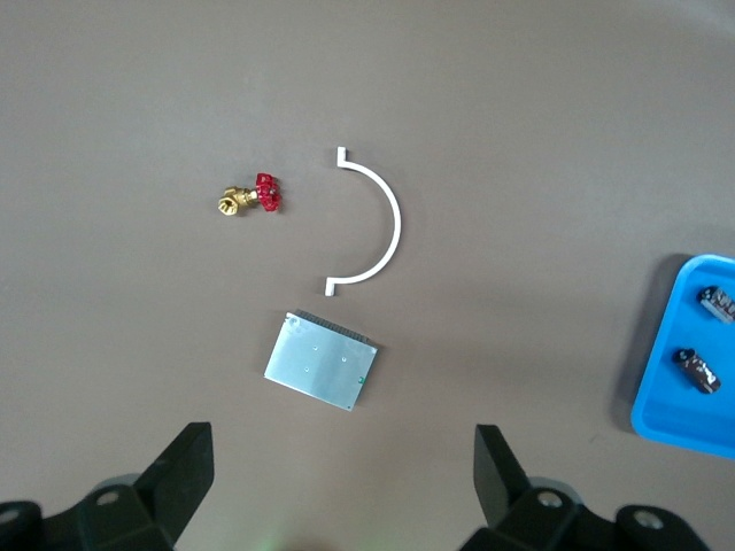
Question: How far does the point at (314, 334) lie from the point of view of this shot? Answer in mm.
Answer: 596 millimeters, roughly.

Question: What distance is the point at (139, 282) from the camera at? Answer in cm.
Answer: 63.1 centimeters or so.

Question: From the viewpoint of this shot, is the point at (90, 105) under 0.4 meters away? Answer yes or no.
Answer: No

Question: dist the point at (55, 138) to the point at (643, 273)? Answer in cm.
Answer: Roughly 82.8 centimeters in a straight line.

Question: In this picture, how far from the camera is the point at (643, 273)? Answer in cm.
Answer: That's 60.5 centimeters.

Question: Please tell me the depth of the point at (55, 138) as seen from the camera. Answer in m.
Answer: 0.606 meters or so.

